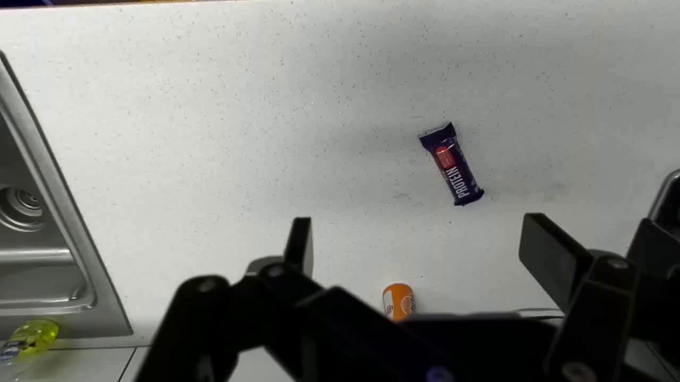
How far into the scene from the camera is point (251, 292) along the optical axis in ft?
0.37

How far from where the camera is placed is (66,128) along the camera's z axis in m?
0.56

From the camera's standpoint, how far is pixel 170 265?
2.244 ft

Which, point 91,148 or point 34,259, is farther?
point 34,259

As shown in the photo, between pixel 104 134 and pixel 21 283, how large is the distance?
418 mm

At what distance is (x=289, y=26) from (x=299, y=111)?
0.11 metres

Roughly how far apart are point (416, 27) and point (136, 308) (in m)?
0.69

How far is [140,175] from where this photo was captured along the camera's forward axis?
1.955ft

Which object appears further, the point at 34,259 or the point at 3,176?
the point at 34,259

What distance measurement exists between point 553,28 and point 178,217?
1.973 feet

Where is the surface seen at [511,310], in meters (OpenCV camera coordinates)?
(0.316, 0.225, 0.732)

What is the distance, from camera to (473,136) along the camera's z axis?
0.56 m

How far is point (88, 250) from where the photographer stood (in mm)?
677

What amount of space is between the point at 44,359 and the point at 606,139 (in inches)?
41.22

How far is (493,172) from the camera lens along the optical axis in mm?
584

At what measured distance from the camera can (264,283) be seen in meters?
0.11

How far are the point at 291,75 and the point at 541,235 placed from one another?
43.1cm

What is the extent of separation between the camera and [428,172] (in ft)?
1.92

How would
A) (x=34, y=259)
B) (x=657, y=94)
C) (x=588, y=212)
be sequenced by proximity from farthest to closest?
(x=34, y=259)
(x=588, y=212)
(x=657, y=94)

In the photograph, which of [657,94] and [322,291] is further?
[657,94]

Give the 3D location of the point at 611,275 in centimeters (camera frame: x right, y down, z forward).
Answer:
(7.7, 2.4, 11.2)

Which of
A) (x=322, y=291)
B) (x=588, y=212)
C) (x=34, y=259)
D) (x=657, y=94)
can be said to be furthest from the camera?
(x=34, y=259)

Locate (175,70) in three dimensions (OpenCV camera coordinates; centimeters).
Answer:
(-22.1, -15.9, 51.4)
